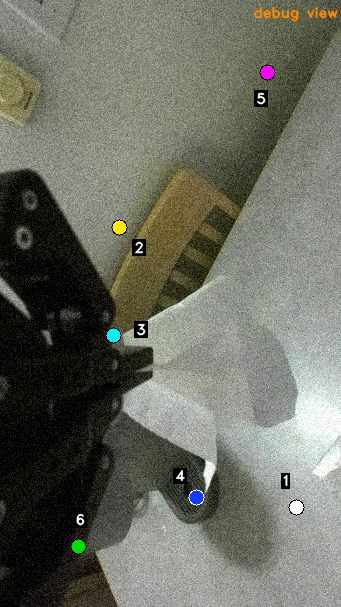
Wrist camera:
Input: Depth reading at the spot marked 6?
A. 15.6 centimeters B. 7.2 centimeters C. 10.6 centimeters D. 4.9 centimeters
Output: C
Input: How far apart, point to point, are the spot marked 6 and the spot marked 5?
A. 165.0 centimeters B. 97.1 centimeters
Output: B
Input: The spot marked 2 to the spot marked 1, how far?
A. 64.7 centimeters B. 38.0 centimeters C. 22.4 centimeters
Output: A
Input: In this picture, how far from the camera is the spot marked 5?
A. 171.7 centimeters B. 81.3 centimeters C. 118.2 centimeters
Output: B
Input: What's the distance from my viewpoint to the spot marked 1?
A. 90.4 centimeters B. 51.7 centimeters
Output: B
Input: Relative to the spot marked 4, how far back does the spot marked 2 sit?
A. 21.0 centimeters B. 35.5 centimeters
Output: A
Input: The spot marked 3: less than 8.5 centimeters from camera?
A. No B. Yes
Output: A
